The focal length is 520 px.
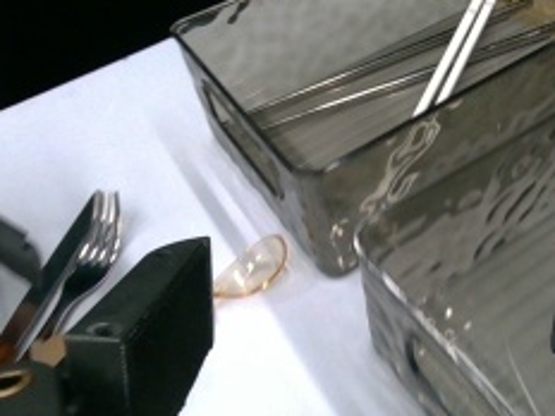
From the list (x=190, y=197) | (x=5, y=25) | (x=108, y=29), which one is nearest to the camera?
(x=190, y=197)

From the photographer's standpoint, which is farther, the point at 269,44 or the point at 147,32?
the point at 147,32

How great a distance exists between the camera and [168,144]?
0.361 m

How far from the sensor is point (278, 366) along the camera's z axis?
0.235 metres

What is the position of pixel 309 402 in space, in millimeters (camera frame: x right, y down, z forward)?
(14, 84, 220)

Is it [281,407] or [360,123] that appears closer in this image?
[281,407]

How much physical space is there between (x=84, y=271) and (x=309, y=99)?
17.9 cm

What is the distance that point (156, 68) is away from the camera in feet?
1.404

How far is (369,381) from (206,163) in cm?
17.9

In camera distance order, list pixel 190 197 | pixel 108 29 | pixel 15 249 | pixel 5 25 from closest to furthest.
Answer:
pixel 15 249, pixel 190 197, pixel 5 25, pixel 108 29

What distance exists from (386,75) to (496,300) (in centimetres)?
19.0

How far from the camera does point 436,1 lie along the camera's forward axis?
14.98 inches

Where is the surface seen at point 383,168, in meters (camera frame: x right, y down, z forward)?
(0.046, -0.017, 0.220)

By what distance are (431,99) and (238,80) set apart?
0.124 metres

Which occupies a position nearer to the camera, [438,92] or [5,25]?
[438,92]

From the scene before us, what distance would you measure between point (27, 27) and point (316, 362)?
545 mm

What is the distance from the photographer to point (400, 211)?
0.188 metres

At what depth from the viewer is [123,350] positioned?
6.8 centimetres

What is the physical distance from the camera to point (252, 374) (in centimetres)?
23.5

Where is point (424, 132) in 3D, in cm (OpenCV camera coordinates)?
(6.3, -3.2, 21.7)

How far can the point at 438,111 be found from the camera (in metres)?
0.214

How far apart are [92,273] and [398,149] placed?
0.591 feet

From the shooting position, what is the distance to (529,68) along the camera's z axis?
0.747ft
